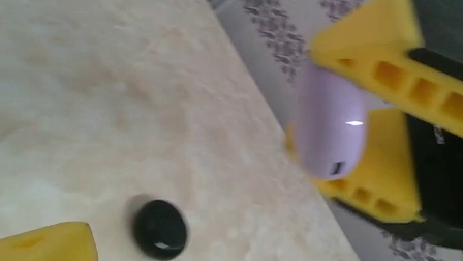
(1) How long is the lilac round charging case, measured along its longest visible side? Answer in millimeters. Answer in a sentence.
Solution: The physical length of the lilac round charging case comes to roughly 38 mm.
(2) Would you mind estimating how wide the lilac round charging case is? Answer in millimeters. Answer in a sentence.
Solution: The real-world width of the lilac round charging case is close to 26 mm.
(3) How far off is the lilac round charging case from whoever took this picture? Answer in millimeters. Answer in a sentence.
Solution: From the lens, the lilac round charging case is about 134 mm away.
